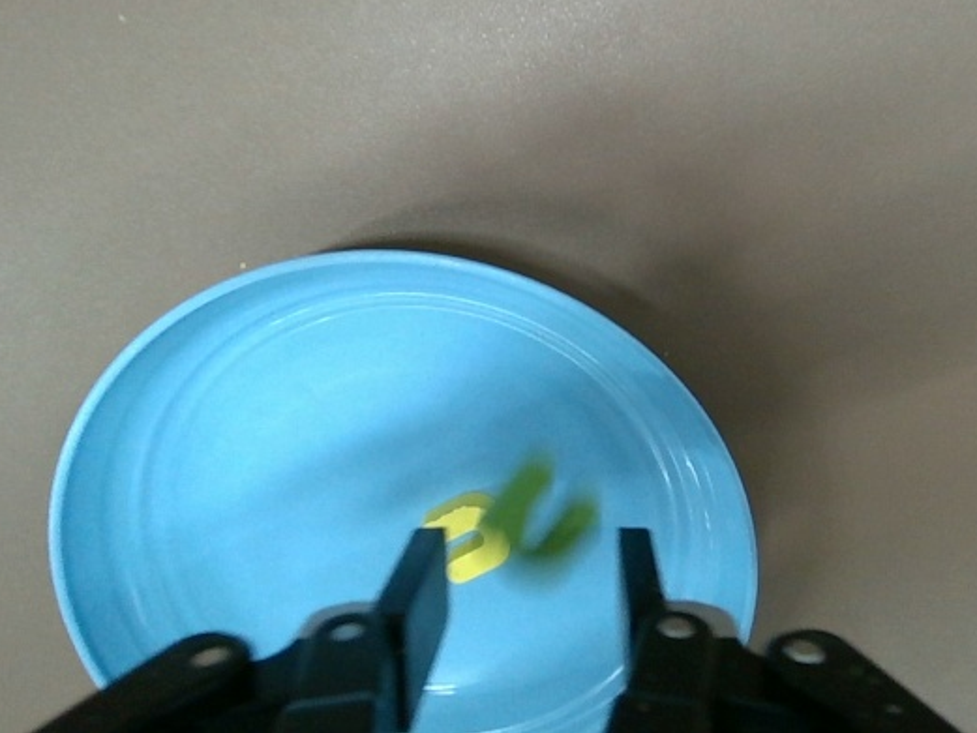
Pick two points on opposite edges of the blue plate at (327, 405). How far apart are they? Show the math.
True span ~ 18.6 cm
Edge pixels: (69, 438), (752, 545)
Span in pixels = sqrt((752 - 69)**2 + (545 - 438)**2) = 691 px
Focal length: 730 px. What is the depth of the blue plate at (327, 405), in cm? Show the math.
Distance from the camera = focal length * true span / span in pixels = 730 * 18.6 / 691 = 19.6 cm
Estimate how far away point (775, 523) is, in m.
0.225
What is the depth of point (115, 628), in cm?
21.5
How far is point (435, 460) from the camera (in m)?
0.214
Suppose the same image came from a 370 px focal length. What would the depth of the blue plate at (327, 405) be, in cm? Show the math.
Distance from the camera = focal length * true span / span in pixels = 370 * 18.6 / 691 = 10.0 cm
